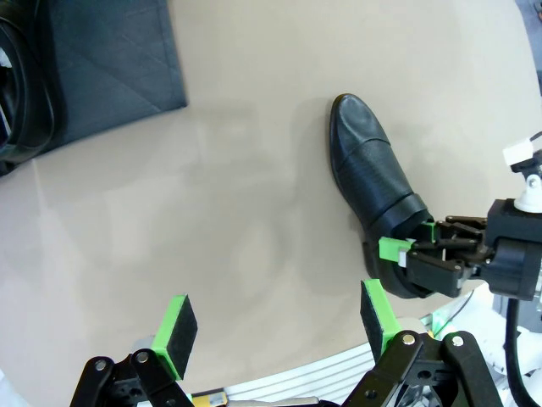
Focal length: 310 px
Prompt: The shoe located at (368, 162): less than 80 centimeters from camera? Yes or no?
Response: yes

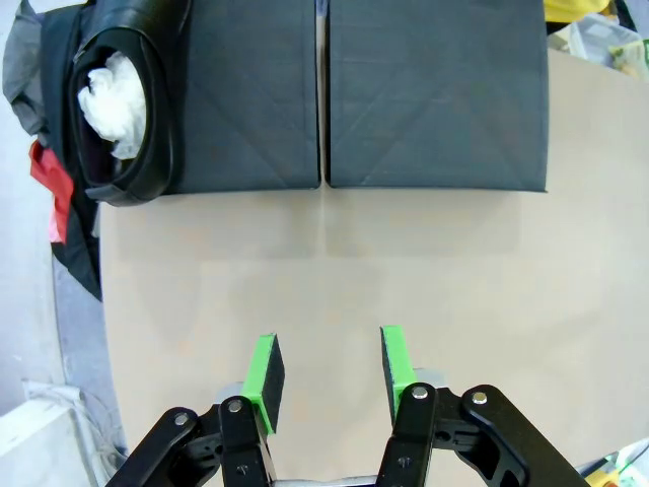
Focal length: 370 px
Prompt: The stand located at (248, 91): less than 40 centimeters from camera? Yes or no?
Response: yes

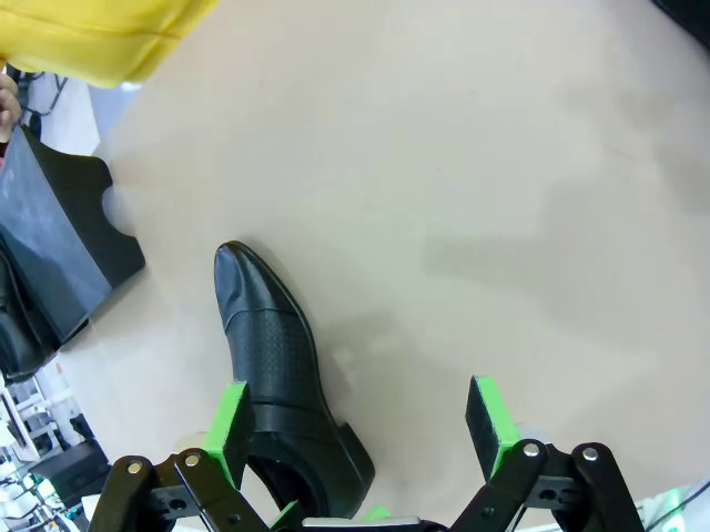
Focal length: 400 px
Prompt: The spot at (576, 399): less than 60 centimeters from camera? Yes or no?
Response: yes

